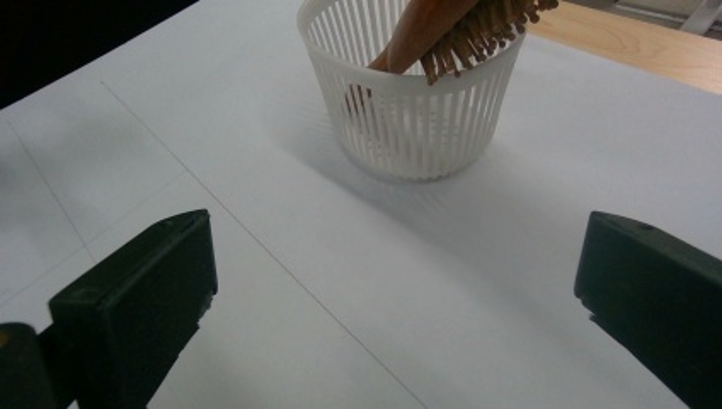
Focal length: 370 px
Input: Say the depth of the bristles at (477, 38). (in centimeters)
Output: That's 15.7 cm.
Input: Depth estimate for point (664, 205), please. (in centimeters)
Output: It's roughly 22.6 cm from the lens.
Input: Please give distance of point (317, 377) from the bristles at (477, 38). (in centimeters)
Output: I'd say 18.5 cm.
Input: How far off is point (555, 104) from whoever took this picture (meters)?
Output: Approximately 0.284 m.
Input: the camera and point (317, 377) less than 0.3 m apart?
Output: Yep.
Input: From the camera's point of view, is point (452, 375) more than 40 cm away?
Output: Nope.
